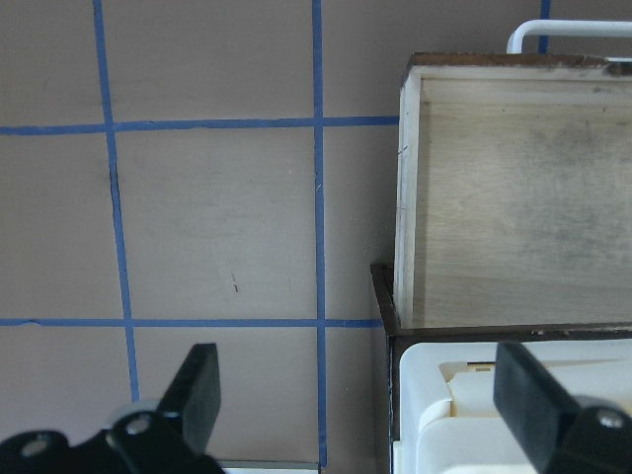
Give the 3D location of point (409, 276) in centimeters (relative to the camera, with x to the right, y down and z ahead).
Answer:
(7.1, 3.3, 38.3)

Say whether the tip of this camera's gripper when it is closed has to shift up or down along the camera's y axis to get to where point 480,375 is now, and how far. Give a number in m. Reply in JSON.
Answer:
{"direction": "down", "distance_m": 0.049}

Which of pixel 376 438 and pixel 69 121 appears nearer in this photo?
pixel 69 121

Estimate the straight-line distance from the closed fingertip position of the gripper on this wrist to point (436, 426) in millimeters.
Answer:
133

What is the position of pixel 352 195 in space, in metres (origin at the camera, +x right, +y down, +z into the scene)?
(0.032, -0.047, 0.528)

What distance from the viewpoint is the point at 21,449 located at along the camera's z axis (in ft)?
0.29

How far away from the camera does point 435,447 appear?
0.25 m

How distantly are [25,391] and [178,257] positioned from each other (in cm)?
28.0

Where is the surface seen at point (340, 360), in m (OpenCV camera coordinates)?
(0.020, 0.153, 0.566)

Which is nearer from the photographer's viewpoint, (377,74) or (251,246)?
(377,74)

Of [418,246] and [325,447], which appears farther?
[325,447]

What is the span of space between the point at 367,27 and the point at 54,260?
457 mm

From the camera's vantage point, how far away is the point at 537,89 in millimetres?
366

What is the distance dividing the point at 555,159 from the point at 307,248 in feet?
0.90

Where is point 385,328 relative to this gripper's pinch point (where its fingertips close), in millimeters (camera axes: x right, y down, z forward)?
(36, 32, 195)

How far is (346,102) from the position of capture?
1.672ft

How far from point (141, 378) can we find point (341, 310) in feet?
0.88

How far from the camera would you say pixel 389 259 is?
1.770 feet

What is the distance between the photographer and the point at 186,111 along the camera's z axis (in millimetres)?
520

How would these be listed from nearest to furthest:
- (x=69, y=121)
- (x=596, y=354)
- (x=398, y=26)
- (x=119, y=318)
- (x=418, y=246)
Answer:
(x=596, y=354), (x=418, y=246), (x=398, y=26), (x=69, y=121), (x=119, y=318)

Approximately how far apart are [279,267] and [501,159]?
273 millimetres

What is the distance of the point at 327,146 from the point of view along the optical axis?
0.52 meters

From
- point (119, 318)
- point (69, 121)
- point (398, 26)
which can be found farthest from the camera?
point (119, 318)

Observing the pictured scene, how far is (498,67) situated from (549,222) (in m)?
0.15

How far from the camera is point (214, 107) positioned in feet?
1.70

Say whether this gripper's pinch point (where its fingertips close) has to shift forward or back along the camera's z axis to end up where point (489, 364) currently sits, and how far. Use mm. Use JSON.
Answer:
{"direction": "forward", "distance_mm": 145}

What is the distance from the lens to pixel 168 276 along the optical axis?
1.827 ft
